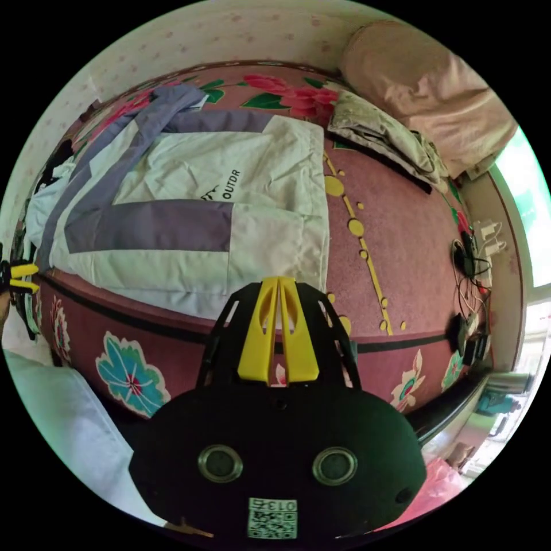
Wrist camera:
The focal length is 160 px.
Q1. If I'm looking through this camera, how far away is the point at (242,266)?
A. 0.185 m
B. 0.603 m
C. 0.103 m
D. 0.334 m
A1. A.

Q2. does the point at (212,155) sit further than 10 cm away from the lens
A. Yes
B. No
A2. A.

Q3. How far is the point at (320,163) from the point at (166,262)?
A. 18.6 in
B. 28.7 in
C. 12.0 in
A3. C.

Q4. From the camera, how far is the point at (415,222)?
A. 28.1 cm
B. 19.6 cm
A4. A.

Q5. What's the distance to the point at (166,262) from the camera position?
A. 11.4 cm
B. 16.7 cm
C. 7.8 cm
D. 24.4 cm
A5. B.

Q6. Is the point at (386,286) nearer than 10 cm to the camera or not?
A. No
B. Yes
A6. A.

